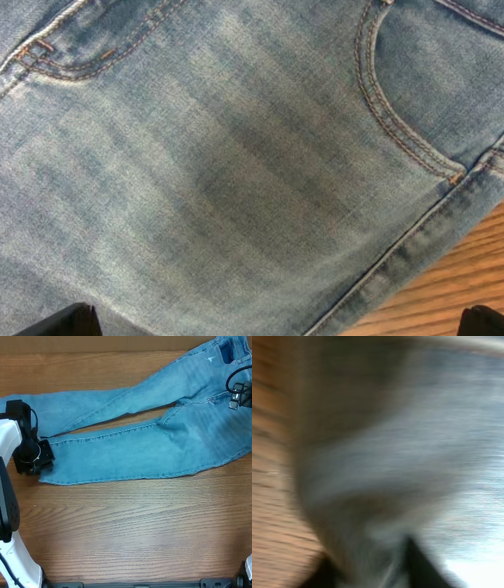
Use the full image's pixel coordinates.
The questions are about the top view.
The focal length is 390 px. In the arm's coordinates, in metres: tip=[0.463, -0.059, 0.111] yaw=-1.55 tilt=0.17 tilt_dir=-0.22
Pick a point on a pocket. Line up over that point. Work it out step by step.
Pocket: pixel (460, 77)
Going straight down, the gripper lands at: (269, 194)
Gap right in the picture ≈ 0.095 m
Gap up in the picture ≈ 0.060 m
Picture right, in the arm's axes = (cos(yaw), sin(yaw)) = (cos(-1.55), sin(-1.55)) = (0.021, -1.000)
Picture up, in the arm's axes = (-sin(yaw), cos(yaw)) = (1.000, 0.021)
Move = gap right × picture right + gap up × picture up = 0.095 × (0.021, -1.000) + 0.060 × (1.000, 0.021) = (0.062, -0.094) m
Target = tip + move = (0.463, -0.059) + (0.062, -0.094) = (0.525, -0.153) m
Distance to move = √(0.062² + (-0.094)²) = 0.113 m
Already lined up (within 0.02 m)? 0.113 ≥ 0.02, so no
